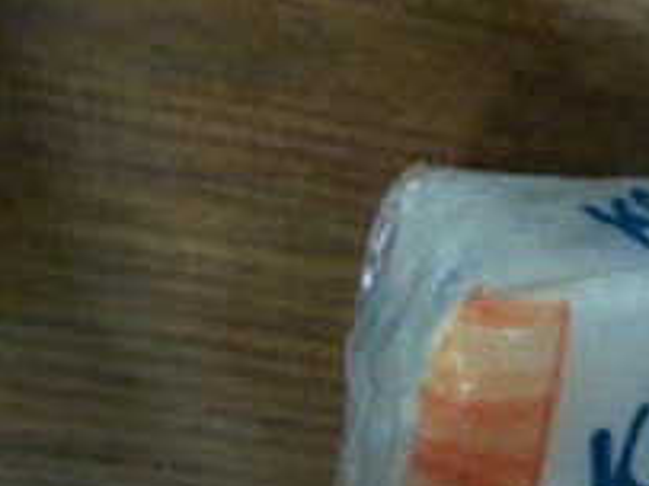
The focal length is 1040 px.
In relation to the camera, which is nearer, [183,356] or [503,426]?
[503,426]

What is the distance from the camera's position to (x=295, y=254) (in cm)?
9.1

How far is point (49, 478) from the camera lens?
101 millimetres

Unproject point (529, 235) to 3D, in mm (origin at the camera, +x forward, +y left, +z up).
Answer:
(72, -14, 1)

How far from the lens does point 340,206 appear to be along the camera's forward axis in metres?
0.089

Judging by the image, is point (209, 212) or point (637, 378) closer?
point (637, 378)

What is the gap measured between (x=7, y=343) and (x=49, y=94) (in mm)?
23

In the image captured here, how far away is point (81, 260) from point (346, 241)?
22 mm

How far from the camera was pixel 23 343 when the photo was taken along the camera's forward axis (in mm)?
96

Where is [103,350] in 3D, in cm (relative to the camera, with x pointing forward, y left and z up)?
(9.6, 1.8, -0.9)

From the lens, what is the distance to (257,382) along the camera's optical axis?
0.315 ft

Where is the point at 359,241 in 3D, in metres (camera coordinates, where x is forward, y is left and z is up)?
(0.090, -0.003, 0.000)

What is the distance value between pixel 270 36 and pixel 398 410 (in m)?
0.031

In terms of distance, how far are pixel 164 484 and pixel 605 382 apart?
1.87 inches

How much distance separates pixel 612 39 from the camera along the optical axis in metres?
0.082

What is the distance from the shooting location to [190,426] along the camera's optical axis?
98mm

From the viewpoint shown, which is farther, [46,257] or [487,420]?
[46,257]

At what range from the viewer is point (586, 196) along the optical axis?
0.079 m

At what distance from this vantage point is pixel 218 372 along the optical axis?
0.315 ft
